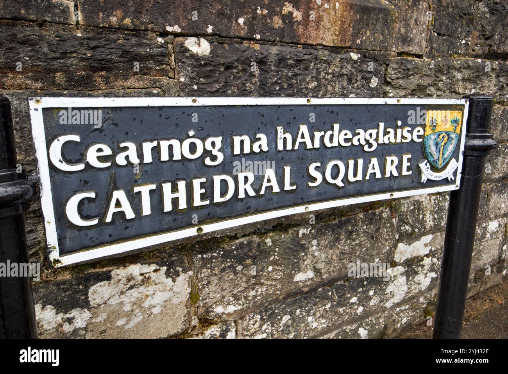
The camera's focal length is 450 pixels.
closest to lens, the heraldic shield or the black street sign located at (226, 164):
The black street sign
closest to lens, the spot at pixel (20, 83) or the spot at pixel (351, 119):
The spot at pixel (20, 83)
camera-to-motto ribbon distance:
1.36 m
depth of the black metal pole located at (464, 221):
1.34 m
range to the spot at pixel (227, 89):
1.31 m
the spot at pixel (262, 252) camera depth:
1.46 m
